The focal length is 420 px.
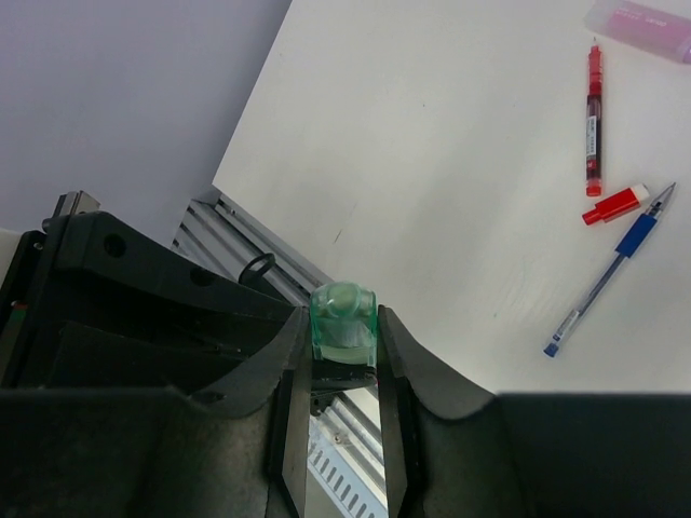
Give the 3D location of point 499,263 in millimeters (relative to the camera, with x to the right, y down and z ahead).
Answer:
(119, 0, 337)

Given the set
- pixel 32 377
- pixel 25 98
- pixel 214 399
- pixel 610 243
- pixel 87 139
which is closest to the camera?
pixel 214 399

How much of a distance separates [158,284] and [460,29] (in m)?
0.383

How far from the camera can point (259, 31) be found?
61.3cm

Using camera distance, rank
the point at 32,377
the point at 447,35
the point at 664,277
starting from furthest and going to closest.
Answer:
the point at 447,35
the point at 664,277
the point at 32,377

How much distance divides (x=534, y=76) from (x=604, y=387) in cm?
24.6

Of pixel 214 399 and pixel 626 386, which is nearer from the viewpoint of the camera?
pixel 214 399

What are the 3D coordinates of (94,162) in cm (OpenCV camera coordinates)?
(-33.8, -13.4, 55.4)

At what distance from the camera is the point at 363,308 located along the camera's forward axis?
126 mm

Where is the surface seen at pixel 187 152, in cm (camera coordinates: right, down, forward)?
(-24.3, -16.6, 62.9)

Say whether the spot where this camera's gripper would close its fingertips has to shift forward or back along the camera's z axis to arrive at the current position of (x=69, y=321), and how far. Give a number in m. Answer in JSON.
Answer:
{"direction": "back", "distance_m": 0.024}

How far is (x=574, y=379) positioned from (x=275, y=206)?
37.7 cm

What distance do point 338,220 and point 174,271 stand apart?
0.318m

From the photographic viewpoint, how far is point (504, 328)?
1.069ft

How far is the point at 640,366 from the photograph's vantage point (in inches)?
10.50

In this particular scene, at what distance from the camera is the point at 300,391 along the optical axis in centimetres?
10.0

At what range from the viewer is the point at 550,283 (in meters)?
0.310

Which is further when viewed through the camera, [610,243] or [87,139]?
[87,139]

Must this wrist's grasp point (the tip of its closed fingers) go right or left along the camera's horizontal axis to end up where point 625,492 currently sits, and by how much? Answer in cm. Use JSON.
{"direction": "right", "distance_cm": 2.1}

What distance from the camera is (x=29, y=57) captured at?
0.465 metres

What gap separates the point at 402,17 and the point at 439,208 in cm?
22.5

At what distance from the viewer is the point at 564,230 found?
1.017 feet

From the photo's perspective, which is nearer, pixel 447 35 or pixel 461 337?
pixel 461 337

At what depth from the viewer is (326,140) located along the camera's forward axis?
0.491 meters

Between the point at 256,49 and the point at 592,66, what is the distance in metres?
0.478

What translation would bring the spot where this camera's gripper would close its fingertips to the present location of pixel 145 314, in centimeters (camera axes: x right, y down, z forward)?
(-7.1, -0.1, 0.0)

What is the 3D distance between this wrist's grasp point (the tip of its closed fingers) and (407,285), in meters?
0.245
